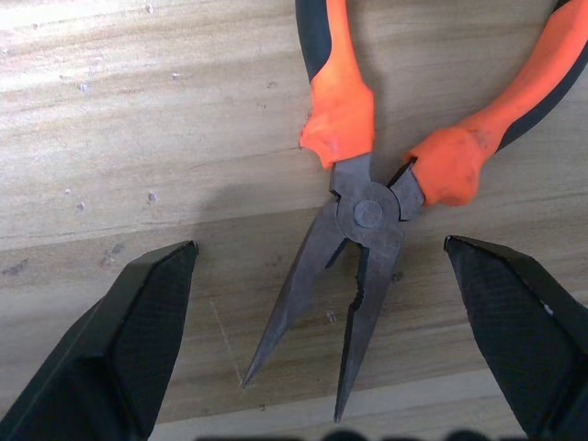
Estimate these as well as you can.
The camera is separated from the surface at (x=365, y=412) by twelve centimetres.
In camera coordinates, the surface at (x=416, y=345) has a depth of twelve centimetres.
Relative to the camera, the surface at (x=45, y=173) sits at a depth of eleven centimetres.
The scene depth at the surface at (x=470, y=100) is eleven centimetres.
The distance between the lens and the surface at (x=223, y=258) is eleven centimetres.
